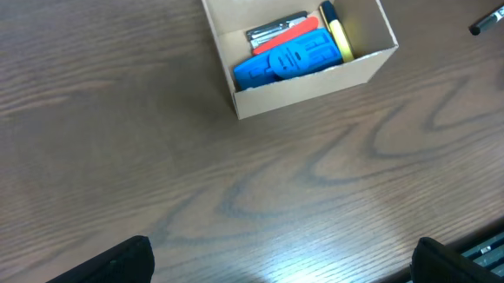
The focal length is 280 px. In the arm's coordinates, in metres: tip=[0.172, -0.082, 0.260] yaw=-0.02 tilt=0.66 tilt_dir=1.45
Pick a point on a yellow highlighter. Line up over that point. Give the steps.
Yellow highlighter: pixel (333, 24)
Going straight down, the gripper lands at: (262, 220)
Error right in the picture: about 0.093 m
Error up in the picture: about 0.267 m
Picture right, in the arm's axes = (cos(yaw), sin(yaw)) = (cos(-0.02), sin(-0.02)) = (1.000, -0.020)
Picture up, in the arm's axes = (-sin(yaw), cos(yaw)) = (0.020, 1.000)
Move = error right * picture right + error up * picture up = 0.093 * (1.000, -0.020) + 0.267 * (0.020, 1.000) = (0.098, 0.265) m
New position = tip + move = (0.172, -0.082) + (0.098, 0.265) = (0.270, 0.183) m
Distance to move = sqrt(0.098^2 + 0.265^2) = 0.283 m
Lined up to begin with (within 0.02 m)? 0.283 >= 0.02, so no
